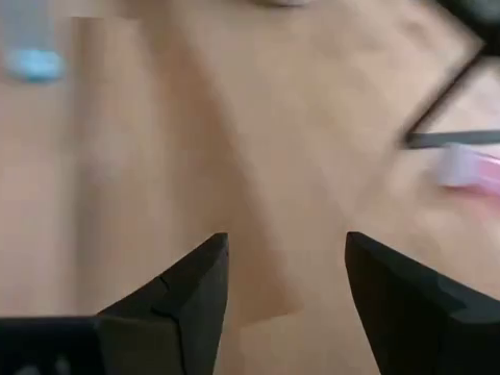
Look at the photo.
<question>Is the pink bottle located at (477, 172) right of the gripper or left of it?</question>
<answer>Right</answer>
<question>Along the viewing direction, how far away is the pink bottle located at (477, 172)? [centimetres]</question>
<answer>22.9 centimeters</answer>
